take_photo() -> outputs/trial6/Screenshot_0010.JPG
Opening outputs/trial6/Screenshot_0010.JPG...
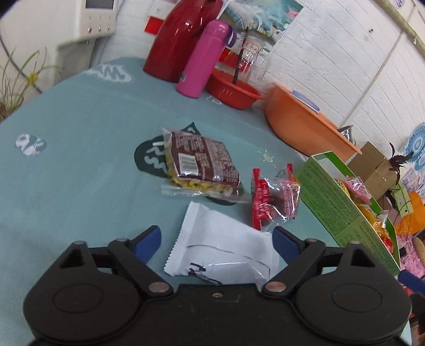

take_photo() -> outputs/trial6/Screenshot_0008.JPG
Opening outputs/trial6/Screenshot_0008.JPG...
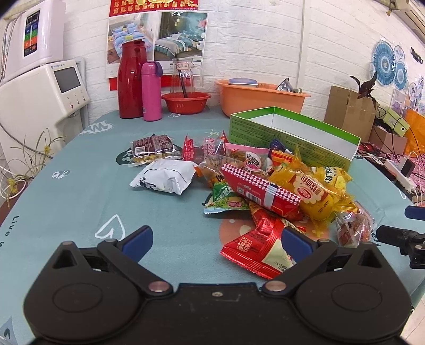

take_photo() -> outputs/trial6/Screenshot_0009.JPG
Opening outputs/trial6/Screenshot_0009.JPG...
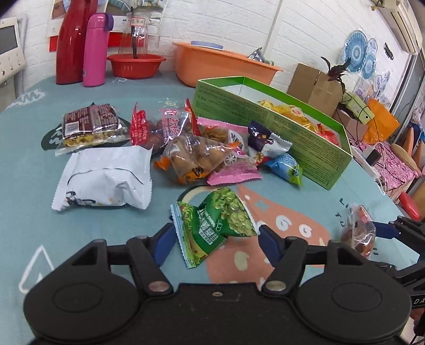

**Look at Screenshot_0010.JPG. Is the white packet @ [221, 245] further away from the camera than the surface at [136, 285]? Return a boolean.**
True

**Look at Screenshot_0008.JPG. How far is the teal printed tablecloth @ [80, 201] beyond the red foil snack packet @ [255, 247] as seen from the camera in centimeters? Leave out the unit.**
7.8

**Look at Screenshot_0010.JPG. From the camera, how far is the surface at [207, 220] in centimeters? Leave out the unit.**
17.3

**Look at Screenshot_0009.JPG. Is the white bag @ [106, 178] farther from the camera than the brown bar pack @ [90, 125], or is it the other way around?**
brown bar pack

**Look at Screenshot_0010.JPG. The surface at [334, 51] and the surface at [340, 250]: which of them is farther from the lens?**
surface at [334, 51]

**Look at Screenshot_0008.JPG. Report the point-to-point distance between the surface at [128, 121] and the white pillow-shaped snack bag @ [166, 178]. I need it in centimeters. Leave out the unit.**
45.2

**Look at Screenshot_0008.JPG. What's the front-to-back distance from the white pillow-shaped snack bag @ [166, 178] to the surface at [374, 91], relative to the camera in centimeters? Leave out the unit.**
55.9

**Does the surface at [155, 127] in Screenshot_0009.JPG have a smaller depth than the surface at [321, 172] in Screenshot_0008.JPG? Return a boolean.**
True

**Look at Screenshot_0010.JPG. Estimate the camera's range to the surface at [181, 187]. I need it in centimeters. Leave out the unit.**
20.4

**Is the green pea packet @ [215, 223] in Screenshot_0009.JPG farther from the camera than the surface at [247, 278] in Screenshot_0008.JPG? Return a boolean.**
False

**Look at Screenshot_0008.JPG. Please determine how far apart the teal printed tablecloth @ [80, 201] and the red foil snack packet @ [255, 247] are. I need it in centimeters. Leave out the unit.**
27.4

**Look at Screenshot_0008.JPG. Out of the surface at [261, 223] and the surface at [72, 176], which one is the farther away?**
surface at [72, 176]

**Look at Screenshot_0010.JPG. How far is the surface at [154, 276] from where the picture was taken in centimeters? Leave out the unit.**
6.6

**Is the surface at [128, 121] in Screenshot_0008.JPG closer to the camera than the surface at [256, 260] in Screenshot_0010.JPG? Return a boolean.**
False

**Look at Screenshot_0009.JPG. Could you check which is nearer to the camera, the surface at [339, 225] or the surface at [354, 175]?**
surface at [339, 225]

